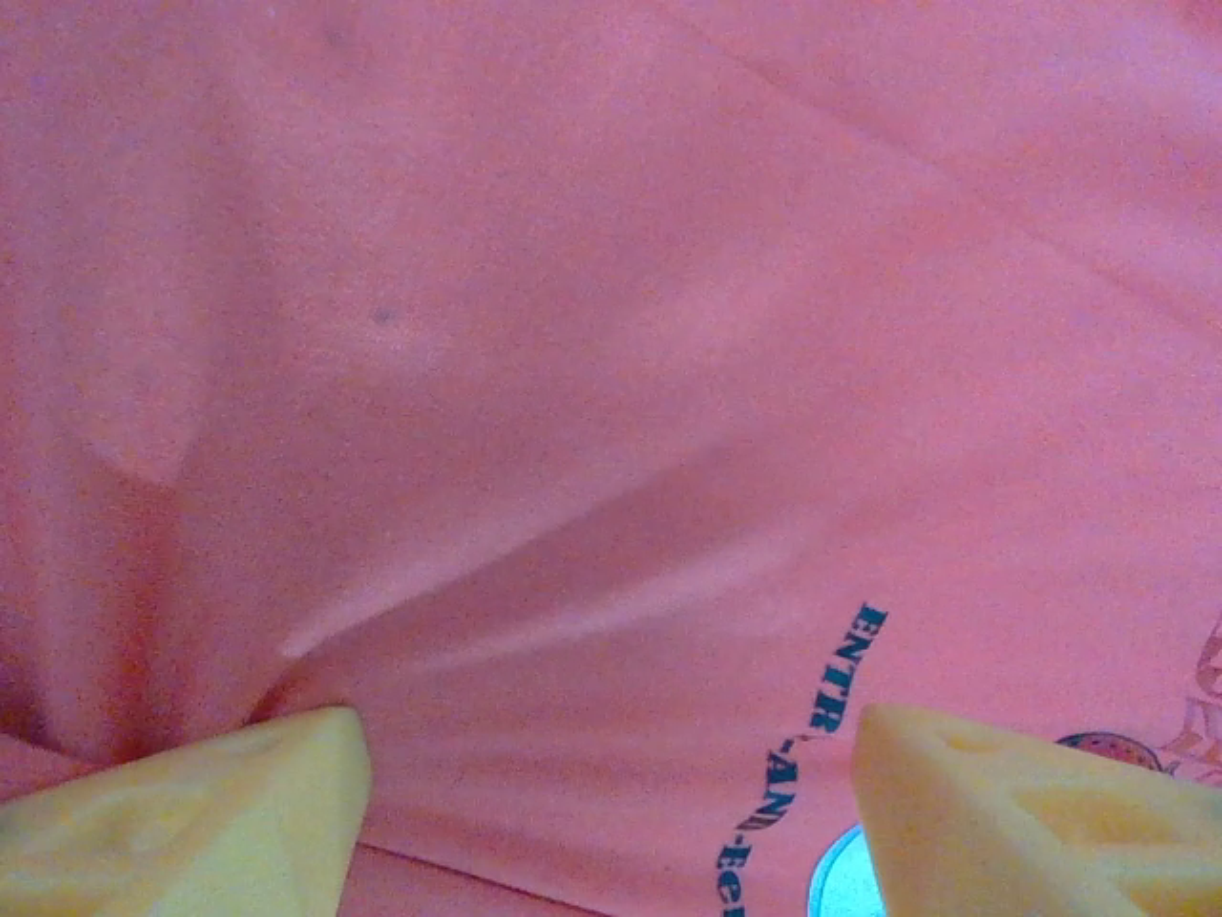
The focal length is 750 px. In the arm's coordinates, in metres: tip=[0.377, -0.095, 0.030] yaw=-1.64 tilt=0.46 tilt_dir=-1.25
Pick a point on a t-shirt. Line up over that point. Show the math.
T-shirt: at (613, 392)
Spot straight below the gripper: (558, 679)
Gap right in the picture ≈ 0.009 m
Gap up in the picture ≈ 0.041 m
Picture right, in the arm's axes = (cos(yaw), sin(yaw)) = (cos(-1.64), sin(-1.64)) = (-0.069, -0.998)
Picture up, in the arm's axes = (-sin(yaw), cos(yaw)) = (0.998, -0.069)
Move = gap right × picture right + gap up × picture up = 0.009 × (-0.069, -0.998) + 0.041 × (0.998, -0.069) = (0.040, -0.012) m
Goal = tip + move = (0.377, -0.095) + (0.040, -0.012) = (0.417, -0.107) m
Distance to move = √(0.040² + (-0.012)²) = 0.042 m
Lined up before moving (within 0.02 m)? 0.042 ≥ 0.02, so no
